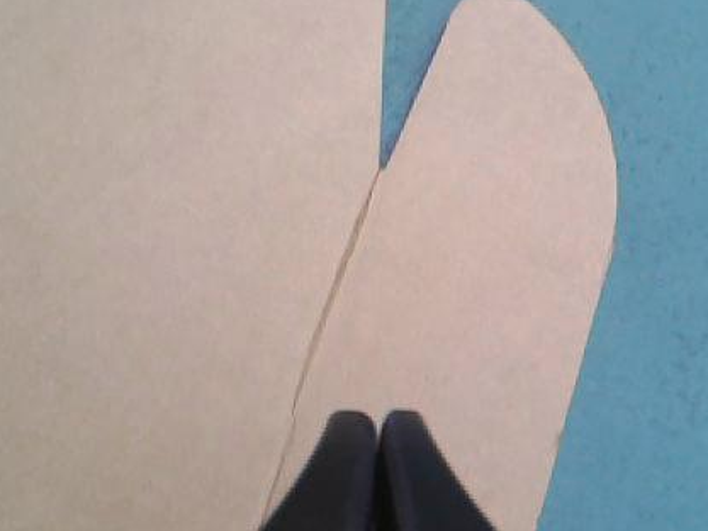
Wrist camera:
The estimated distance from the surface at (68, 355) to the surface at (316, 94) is 142 millimeters.
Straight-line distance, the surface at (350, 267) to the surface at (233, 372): 61 millimeters.
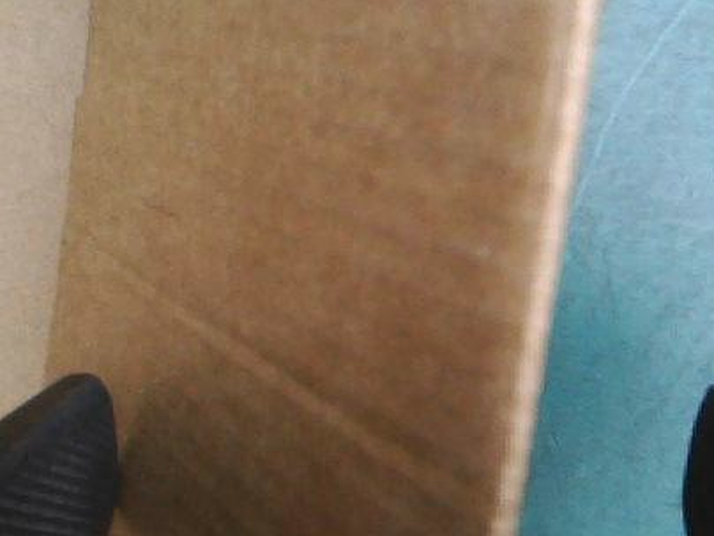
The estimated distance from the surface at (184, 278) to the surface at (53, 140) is 80 millimeters.
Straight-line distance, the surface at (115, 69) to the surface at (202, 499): 81 millimeters.
